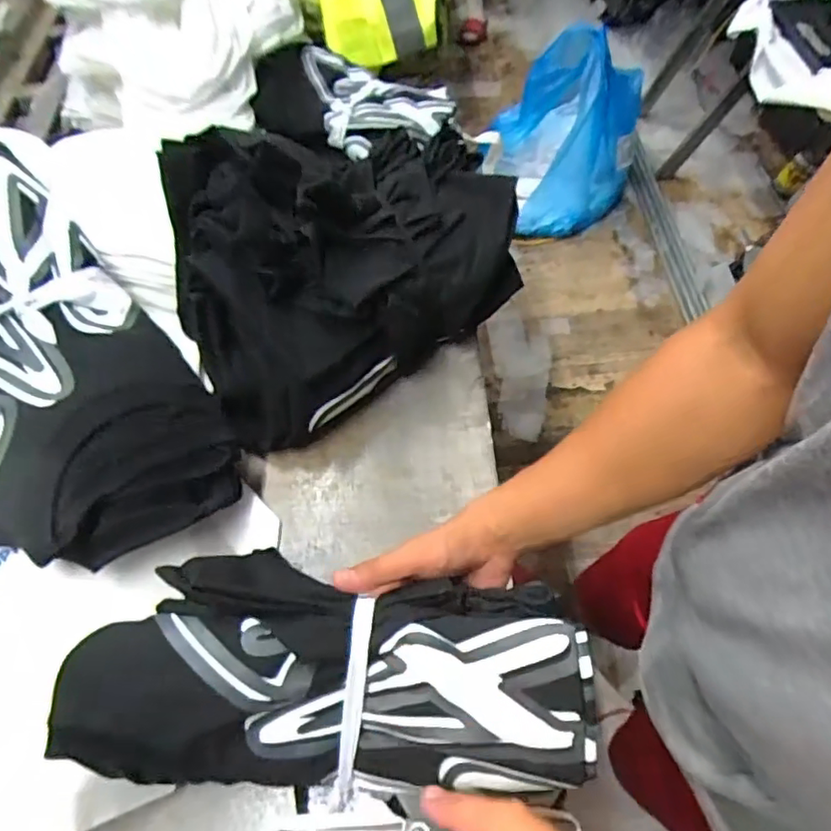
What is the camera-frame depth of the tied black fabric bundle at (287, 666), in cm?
42.4
